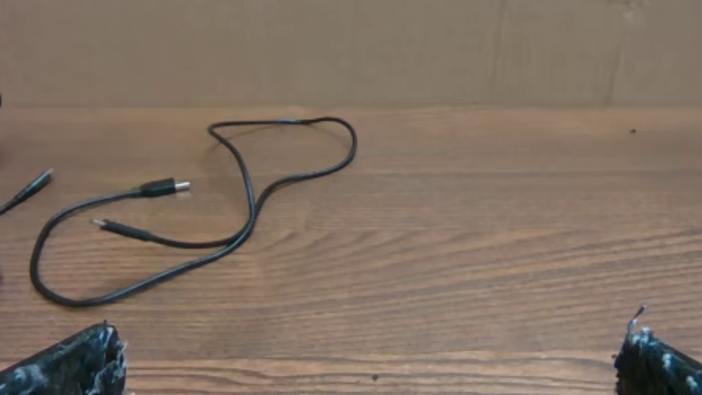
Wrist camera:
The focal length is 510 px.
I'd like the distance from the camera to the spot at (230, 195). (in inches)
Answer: Maybe 17.9 in.
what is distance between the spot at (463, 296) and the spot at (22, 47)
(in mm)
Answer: Around 565 mm, point to point.
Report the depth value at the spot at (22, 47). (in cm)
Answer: Approximately 59.2 cm.
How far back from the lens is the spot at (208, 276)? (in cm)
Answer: Around 36.7 cm.
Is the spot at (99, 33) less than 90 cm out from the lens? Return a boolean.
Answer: true
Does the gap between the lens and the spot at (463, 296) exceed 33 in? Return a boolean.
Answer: false
